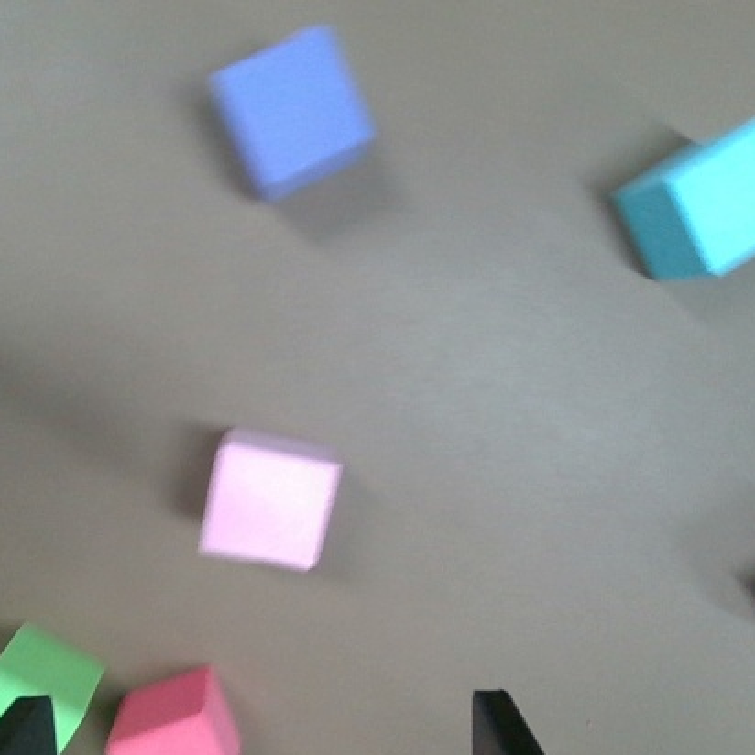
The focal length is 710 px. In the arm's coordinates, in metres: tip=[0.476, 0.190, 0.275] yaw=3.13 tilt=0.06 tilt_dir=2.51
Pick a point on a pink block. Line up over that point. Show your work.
Pink block: at (270, 499)
Where the gripper would land: (267, 492)
Error right in the image ≈ 0.001 m
Error up in the image ≈ -0.004 m
Image right, in the arm's axes = (cos(yaw), sin(yaw)) = (cos(3.13), sin(3.13)) = (-1.000, 0.012)
Image up, in the arm's axes = (-sin(yaw), cos(yaw)) = (-0.012, -1.000)
Move = error right * image right + error up * image up = 0.001 * (-1.000, 0.012) + (-0.004) * (-0.012, -1.000) = (-0.001, 0.004) m
Goal = tip + move = (0.476, 0.190) + (-0.001, 0.004) = (0.475, 0.194) m
Distance to move = sqrt((-0.001)^2 + 0.004^2) = 0.004 m
Lined up already (within 0.02 m)? 0.004 < 0.02, so yes
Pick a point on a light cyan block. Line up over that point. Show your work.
Light cyan block: at (715, 198)
Where the gripper would land: (267, 492)
Error right in the image ≈ 0.244 m
Error up in the image ≈ 0.155 m
Image right, in the arm's axes = (cos(yaw), sin(yaw)) = (cos(3.13), sin(3.13)) = (-1.000, 0.012)
Image up, in the arm's axes = (-sin(yaw), cos(yaw)) = (-0.012, -1.000)
Move = error right * image right + error up * image up = 0.244 * (-1.000, 0.012) + 0.155 * (-0.012, -1.000) = (-0.246, -0.152) m
Goal = tip + move = (0.476, 0.190) + (-0.246, -0.152) = (0.230, 0.038) m
Distance to move = sqrt((-0.246)^2 + (-0.152)^2) = 0.289 m
Lined up already (within 0.02 m)? 0.289 >= 0.02, so no
